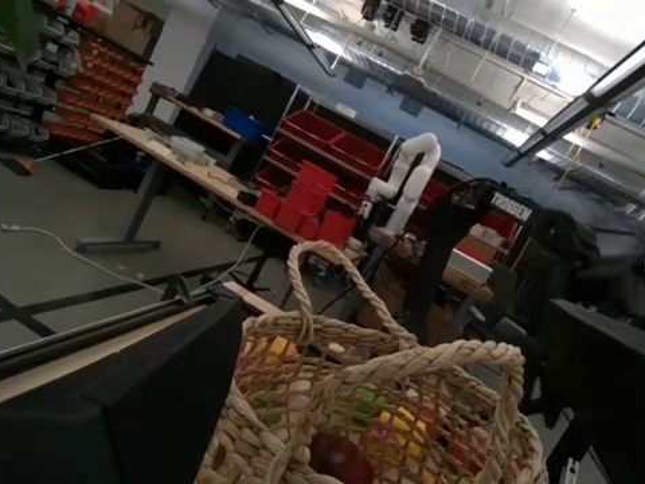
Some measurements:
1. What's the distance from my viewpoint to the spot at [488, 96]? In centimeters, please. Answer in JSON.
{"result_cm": 405.3}
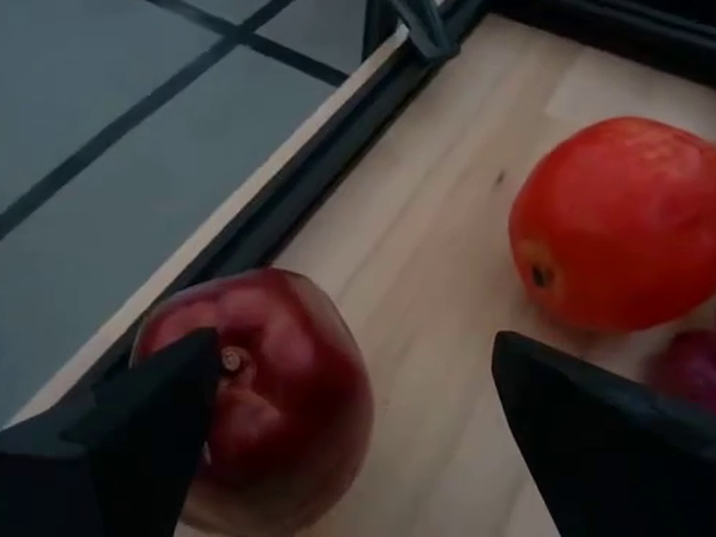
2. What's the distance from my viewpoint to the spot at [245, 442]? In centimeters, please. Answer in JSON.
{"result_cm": 9.9}
